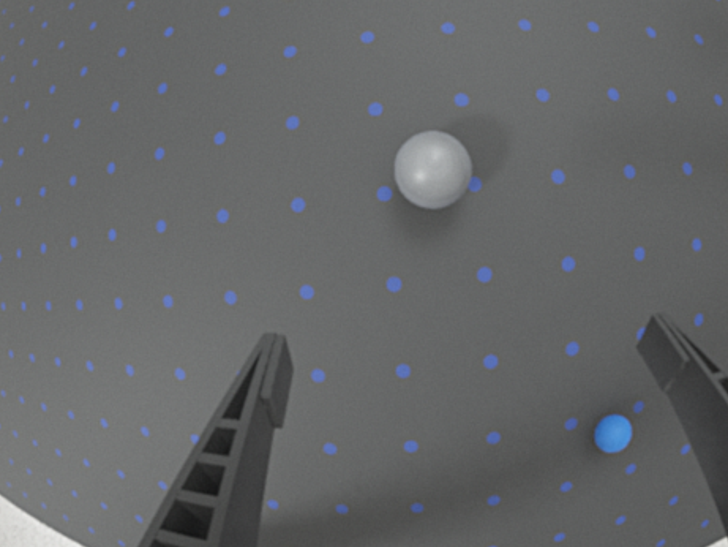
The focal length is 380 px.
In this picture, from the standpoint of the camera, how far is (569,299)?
208 mm

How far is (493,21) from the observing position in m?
0.201

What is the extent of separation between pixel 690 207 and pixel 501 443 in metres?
0.207

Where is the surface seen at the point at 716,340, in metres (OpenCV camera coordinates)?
(0.256, 0.057, 0.191)

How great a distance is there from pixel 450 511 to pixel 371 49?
1.043ft

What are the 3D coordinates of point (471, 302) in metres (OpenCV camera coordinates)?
(0.063, 0.018, 0.217)

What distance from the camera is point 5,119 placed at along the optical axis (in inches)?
10.95

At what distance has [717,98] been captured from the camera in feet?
0.576

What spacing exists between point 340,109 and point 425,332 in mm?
146

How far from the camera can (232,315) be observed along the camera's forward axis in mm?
240

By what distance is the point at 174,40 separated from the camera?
0.774 feet

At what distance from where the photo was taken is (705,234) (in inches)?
7.40

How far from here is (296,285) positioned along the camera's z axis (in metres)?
0.232
